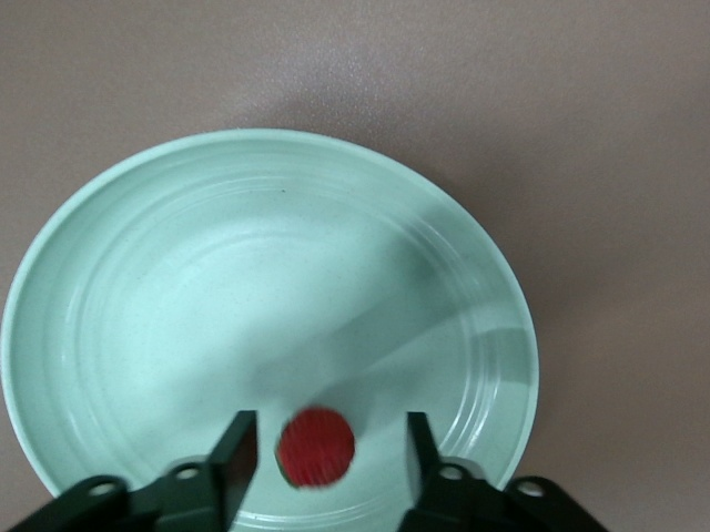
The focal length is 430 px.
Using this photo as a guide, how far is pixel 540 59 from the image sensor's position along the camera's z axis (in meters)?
0.153

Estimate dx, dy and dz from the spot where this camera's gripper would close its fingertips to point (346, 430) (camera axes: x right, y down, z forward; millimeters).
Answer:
(5, 4, 12)

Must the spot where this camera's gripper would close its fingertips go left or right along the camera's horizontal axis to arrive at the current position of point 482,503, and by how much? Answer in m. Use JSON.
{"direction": "right", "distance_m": 0.042}

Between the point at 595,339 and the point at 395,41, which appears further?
the point at 595,339

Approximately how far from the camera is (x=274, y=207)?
158 millimetres

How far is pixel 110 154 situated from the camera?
0.523ft

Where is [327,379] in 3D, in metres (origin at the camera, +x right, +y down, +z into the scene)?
(-0.013, 0.045, 0.180)

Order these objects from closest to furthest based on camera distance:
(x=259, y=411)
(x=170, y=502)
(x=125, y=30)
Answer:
(x=170, y=502), (x=125, y=30), (x=259, y=411)

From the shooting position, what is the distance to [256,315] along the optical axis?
0.171 m

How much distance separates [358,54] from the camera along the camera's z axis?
0.151 metres

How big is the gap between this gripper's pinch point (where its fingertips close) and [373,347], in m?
0.037

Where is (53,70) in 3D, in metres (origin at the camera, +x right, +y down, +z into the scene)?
(-0.108, -0.071, 0.151)

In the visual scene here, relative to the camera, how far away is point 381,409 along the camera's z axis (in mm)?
183

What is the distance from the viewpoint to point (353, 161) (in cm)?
14.0

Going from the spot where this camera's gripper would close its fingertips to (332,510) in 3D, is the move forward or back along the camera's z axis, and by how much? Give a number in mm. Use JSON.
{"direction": "forward", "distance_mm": 30}

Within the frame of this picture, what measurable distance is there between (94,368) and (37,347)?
21 mm

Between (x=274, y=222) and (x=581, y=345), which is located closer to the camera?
(x=274, y=222)

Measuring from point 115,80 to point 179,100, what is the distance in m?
0.023

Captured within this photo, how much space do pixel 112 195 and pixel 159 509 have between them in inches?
3.90

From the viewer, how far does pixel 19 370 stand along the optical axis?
15.5 cm

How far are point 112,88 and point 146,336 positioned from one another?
0.308 feet

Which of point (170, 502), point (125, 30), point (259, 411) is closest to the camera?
point (170, 502)

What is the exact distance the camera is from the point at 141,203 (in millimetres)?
149

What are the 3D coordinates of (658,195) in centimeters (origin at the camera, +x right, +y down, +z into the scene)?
(11.8, -3.0, 16.7)

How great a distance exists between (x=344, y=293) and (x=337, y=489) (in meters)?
0.092

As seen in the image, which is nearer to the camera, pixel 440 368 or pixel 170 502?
pixel 170 502

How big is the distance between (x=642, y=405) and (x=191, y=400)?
0.199m
